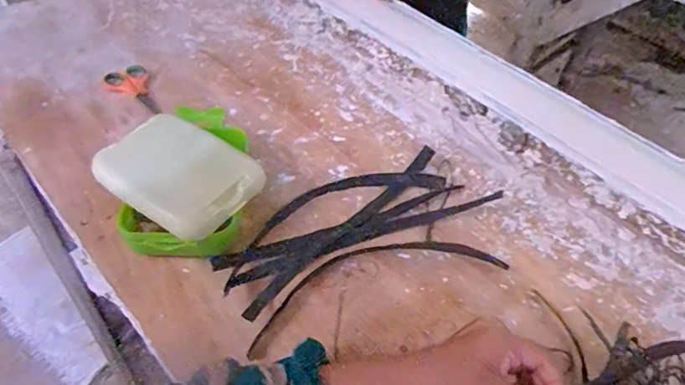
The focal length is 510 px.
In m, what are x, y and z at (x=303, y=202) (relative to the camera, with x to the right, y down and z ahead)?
(-0.045, 0.012, 0.587)

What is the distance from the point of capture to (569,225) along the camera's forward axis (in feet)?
1.945

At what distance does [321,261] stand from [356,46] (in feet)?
1.358

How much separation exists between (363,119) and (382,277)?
251 millimetres

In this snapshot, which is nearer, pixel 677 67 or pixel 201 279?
pixel 201 279

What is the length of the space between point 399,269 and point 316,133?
22.5cm

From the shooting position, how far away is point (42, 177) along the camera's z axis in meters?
0.605

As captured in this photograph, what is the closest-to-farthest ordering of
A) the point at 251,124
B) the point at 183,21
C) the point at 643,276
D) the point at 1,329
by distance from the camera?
the point at 643,276
the point at 251,124
the point at 183,21
the point at 1,329

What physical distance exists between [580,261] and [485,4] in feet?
7.435

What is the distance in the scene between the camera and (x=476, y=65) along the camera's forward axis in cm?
73.1

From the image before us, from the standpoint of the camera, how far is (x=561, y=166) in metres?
0.637

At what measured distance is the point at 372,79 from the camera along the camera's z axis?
0.749 m

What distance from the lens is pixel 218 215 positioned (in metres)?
0.497

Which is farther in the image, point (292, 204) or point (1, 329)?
point (1, 329)

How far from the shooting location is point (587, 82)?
236.4cm

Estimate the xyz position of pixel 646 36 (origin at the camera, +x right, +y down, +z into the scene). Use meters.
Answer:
(1.274, -0.654, 2.144)

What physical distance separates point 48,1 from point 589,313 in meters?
0.915

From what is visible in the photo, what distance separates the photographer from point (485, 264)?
54.6cm

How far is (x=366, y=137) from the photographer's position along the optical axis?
672 millimetres

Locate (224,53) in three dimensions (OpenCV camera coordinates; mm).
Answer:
(-177, -208, 769)

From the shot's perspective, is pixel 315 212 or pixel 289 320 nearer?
pixel 289 320

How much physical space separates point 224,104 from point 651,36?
2101mm

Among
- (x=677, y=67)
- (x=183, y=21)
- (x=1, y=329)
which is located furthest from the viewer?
(x=677, y=67)
